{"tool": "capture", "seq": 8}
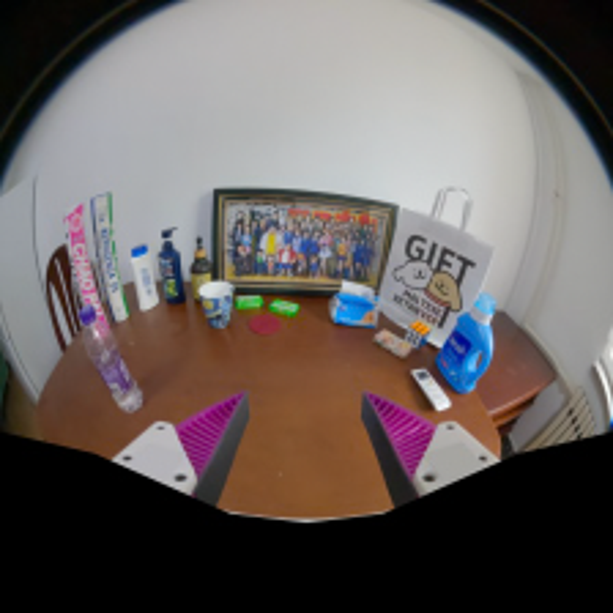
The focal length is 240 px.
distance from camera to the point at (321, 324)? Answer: 688 millimetres
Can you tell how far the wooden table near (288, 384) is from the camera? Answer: 485 millimetres
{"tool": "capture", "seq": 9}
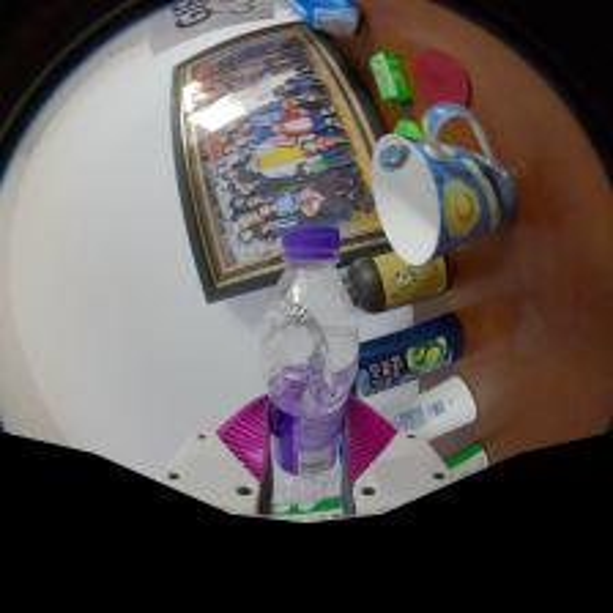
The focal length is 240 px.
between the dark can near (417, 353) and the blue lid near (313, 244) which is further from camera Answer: the dark can
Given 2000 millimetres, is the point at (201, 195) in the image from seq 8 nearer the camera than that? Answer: yes
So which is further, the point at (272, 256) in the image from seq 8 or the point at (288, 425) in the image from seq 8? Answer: the point at (272, 256) in the image from seq 8
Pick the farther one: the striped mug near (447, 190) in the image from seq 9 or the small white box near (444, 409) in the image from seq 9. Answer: the small white box
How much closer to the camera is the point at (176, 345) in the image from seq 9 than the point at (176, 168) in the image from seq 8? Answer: 170 millimetres
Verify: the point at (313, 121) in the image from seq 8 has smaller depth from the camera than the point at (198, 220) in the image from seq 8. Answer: yes
